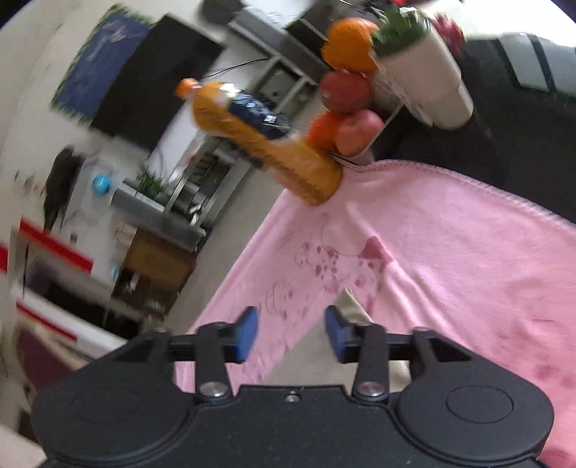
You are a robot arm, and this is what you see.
> How far is the white plant pot near (421, 76) from me, looking through this camera? Answer in centimeters. No need to be exact. Digits only.
23
> How far apart are the orange drink bottle near (259, 137) and the blanket near (450, 259) in real space, point to point? Answer in centimeters. No need to be exact. Digits only.
29
> How far back from the lens is the orange drink bottle near (259, 137)? Answer in centimeters. No need to be exact. Digits only.
36
> Range to the point at (180, 201)? Answer in centimeters. No need to be exact. Digits only.
224
> In terms of depth, which comes first from the camera: the blanket near (450, 259) or the point at (181, 192)?
blanket near (450, 259)
> Checking: how far is the white plant pot near (421, 76) from the point at (504, 201)? Answer in centimeters. No need to be exact. Digits only.
16
> From this vantage point, how far off is the point at (504, 201)? Answer in centimeters. No need to be exact. Digits only.
20
> Tell me how far it is between the point at (377, 281) and the point at (181, 192). Answer in centimeters. No need to be exact. Digits only.
226
